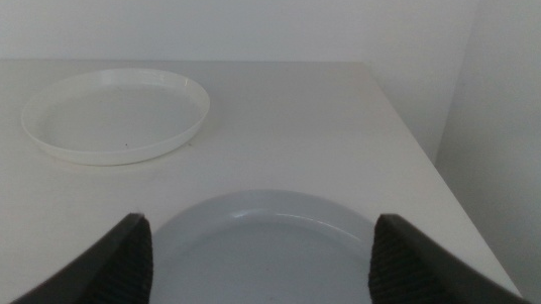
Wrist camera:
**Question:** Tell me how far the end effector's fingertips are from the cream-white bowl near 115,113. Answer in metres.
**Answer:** 0.405 m

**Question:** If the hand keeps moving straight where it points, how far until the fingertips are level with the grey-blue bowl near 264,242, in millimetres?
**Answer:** 184 mm

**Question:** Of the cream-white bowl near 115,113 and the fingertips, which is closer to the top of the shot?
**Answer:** the cream-white bowl near 115,113

